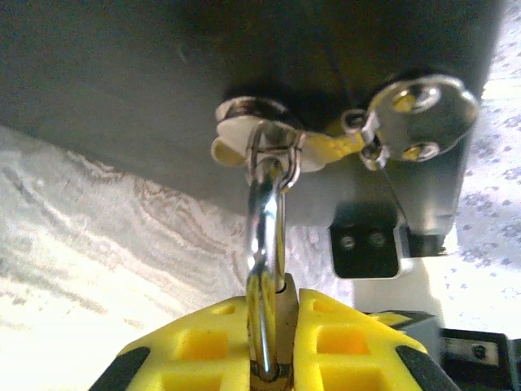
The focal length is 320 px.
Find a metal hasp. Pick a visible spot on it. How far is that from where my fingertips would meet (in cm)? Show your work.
Where the fingertips would meet: at (269, 316), depth: about 9.3 cm
Metal hasp: at (273, 148), depth: about 6.4 cm
Forward = object depth - fingertip depth = 6.4 - 9.3 = -2.9 cm
Right of the fingertips: about 0.1 cm
Down from the fingertips: about -4.4 cm
Total distance = sqrt(forward^2 + right^2 + down^2) = sqrt((-2.9)^2 + 0.1^2 + (-4.4)^2) = 5.3 cm
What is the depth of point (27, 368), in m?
0.088
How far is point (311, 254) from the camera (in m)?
0.277
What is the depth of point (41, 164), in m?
0.088
